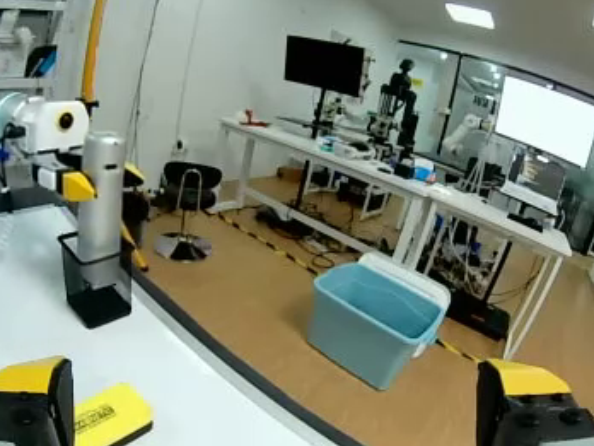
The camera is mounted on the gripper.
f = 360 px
The depth of the eraser @ (108, 419) is 0.25 m.
Relative to the camera, the point at (495, 65) sits at a depth of 4.57 m.
The distance between the lens and the point at (75, 149) is 0.40 m.
The estimated distance from the eraser @ (108, 419) to the point at (75, 149) is 0.33 m.
